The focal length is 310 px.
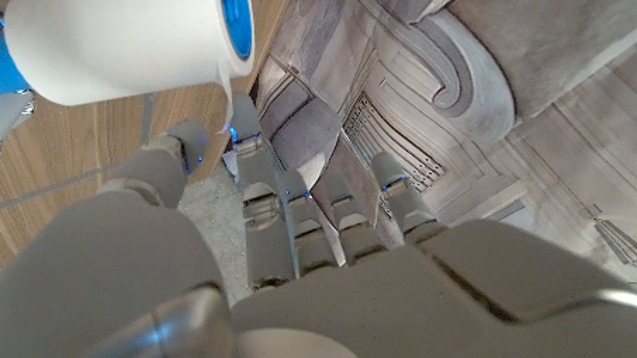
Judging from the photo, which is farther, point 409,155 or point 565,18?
point 409,155

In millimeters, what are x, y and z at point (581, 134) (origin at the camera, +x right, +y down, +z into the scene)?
(278, -43, 401)

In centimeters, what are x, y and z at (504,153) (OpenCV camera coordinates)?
(23.6, -2.9, 46.4)

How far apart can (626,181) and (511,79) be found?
5.92 inches

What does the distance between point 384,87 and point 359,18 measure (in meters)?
0.106

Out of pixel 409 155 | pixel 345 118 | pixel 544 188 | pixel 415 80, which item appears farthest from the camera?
pixel 345 118

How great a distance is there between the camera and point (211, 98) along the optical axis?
2.046 ft

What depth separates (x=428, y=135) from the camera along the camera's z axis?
524mm

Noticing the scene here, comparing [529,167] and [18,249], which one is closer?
[529,167]

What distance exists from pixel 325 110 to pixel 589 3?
1.210 ft

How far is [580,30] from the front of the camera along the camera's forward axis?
38.7cm

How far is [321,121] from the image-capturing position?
2.133ft

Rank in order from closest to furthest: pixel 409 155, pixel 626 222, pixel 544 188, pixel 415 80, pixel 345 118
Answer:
1. pixel 626 222
2. pixel 544 188
3. pixel 415 80
4. pixel 409 155
5. pixel 345 118

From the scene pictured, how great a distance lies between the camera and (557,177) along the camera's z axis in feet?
1.392

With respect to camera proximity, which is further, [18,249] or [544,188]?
[18,249]

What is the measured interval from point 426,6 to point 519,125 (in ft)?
0.594

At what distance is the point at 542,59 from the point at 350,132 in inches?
11.21

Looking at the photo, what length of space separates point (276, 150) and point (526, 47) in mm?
467

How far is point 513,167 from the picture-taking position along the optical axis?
0.459 m

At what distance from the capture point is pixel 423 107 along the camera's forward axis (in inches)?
19.91

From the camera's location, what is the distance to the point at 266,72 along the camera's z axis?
2.190 feet

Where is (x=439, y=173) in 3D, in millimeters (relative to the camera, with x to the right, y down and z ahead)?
(184, -7, 539)

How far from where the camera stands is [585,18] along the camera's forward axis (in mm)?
382
